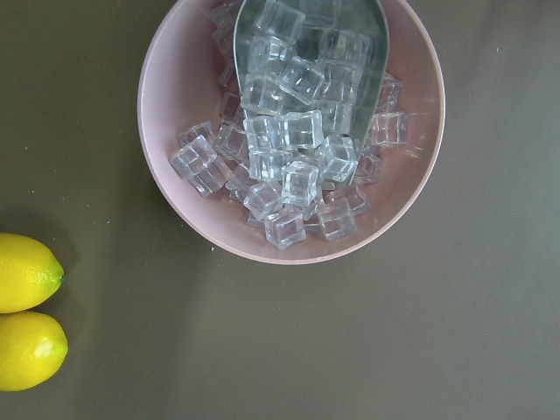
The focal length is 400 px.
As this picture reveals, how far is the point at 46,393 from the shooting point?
1.315 ft

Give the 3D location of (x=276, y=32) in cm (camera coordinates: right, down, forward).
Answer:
(-0.3, -11.6, 26.7)

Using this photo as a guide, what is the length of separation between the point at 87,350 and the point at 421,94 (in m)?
0.377

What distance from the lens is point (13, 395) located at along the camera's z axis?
0.401 metres

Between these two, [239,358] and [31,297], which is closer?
[31,297]

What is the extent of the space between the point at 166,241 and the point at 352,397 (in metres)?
0.237

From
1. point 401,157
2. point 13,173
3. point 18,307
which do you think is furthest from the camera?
point 13,173

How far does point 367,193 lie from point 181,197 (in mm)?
143

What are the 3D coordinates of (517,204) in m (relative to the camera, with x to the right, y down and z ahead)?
(0.215, -0.004, 0.367)

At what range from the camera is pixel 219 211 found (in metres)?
0.317

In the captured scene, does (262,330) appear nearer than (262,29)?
No

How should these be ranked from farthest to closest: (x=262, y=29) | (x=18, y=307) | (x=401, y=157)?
(x=18, y=307) > (x=401, y=157) > (x=262, y=29)

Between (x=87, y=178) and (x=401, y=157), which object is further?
(x=87, y=178)

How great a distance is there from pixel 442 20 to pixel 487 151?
0.120 metres

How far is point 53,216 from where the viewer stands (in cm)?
37.5

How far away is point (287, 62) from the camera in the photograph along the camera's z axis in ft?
0.890

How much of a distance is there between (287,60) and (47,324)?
0.305 m

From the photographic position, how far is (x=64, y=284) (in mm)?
385

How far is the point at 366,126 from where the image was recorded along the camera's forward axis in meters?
0.268

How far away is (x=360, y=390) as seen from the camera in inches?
15.63

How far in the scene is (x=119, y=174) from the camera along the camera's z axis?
0.369m

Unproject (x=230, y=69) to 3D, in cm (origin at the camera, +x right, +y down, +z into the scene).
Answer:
(-4.1, -11.2, 32.6)

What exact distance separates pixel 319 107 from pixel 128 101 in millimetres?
185
